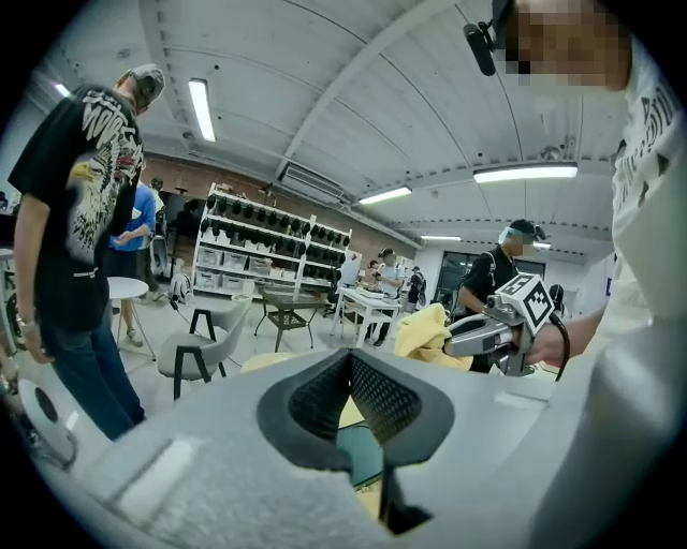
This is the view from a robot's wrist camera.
**Question:** How far into the scene is the spot at pixel <329, 184>, counting from the camera?
1: 546 cm 2: 334 cm
**Answer:** 2

**Question:** quick q: the spot at pixel <235, 151> under 100 cm from the cam?
1: No 2: Yes
**Answer:** 1

**Question:** The spot at pixel <352, 311> and the spot at pixel <360, 173>: which of them is farther from the lens?
1: the spot at pixel <352, 311> 2: the spot at pixel <360, 173>
**Answer:** 2

**Question:** What's the depth to the spot at pixel <440, 246>?
1: 263 cm 2: 533 cm
**Answer:** 2

**Question:** Tell me the distance from the viewpoint to the spot at pixel <276, 141>.
1: 220 cm 2: 605 cm 3: 365 cm
**Answer:** 1

